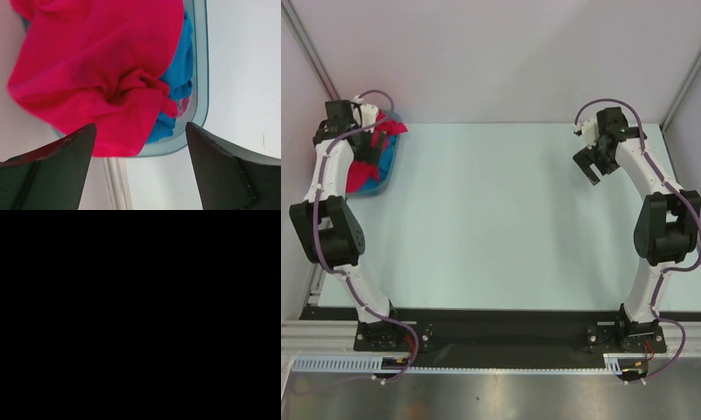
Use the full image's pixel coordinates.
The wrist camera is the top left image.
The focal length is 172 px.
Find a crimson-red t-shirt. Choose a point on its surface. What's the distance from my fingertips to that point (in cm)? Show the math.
Where the fingertips would meet: pixel (139, 126), depth ≈ 14.9 cm
Crimson-red t-shirt: pixel (88, 65), depth ≈ 16.8 cm
Ahead = object depth − fingertip depth = 16.8 − 14.9 = 1.9 cm
Right of the fingertips ≈ -5.1 cm
Down from the fingertips ≈ -5.8 cm
Distance = √(ahead² + right² + down²) = √(1.9² + (-5.1)² + (-5.8)²) = 8.0 cm
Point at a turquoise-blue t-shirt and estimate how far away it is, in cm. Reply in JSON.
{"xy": [182, 65], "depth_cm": 19.3}
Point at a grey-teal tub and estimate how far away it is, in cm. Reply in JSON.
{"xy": [200, 65], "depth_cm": 20.5}
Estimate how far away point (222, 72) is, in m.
0.26
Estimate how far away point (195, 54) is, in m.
0.21
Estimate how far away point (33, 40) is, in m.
0.20
